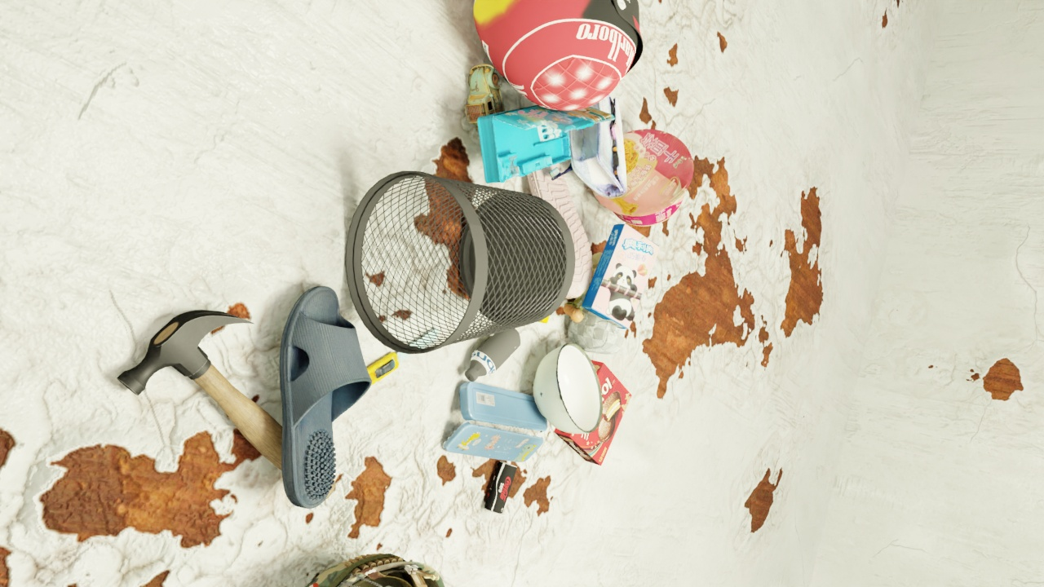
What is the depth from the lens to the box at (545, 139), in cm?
108.0
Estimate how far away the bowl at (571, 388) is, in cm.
126.4
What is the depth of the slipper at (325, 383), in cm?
88.1
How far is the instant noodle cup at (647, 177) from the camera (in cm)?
132.3
